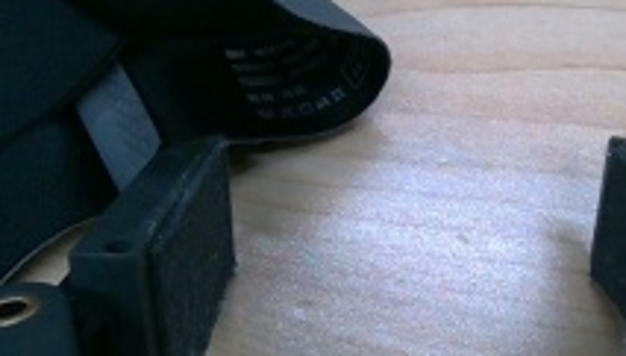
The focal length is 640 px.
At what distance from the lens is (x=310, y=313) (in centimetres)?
11.0

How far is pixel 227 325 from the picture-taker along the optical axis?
0.362 ft

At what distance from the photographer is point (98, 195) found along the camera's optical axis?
0.386 ft

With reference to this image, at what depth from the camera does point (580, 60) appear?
0.422ft

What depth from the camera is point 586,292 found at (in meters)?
0.108

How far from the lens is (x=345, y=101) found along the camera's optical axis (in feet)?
0.395

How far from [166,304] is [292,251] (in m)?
0.048

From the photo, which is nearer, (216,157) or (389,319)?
(216,157)

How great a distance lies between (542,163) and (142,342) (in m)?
0.083

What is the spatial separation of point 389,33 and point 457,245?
0.159 feet

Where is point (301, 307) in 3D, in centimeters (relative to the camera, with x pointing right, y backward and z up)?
(-0.2, -11.1, -2.2)

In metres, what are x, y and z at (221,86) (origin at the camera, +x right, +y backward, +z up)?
(-0.017, -0.119, 0.017)

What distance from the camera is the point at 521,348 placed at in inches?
4.12

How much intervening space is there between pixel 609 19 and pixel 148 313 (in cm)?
11.5

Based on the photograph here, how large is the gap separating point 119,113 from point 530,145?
0.252 ft

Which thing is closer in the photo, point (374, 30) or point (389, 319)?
point (389, 319)

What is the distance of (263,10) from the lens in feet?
0.328

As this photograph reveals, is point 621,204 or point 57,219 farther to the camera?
point 57,219

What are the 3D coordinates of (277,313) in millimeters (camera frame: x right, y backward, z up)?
(-6, -111, -23)

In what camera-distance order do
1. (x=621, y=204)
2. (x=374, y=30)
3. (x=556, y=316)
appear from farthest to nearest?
(x=374, y=30) → (x=556, y=316) → (x=621, y=204)

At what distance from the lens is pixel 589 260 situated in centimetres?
10.9

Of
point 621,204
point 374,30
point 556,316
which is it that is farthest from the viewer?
point 374,30

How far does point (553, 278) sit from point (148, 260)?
73 millimetres
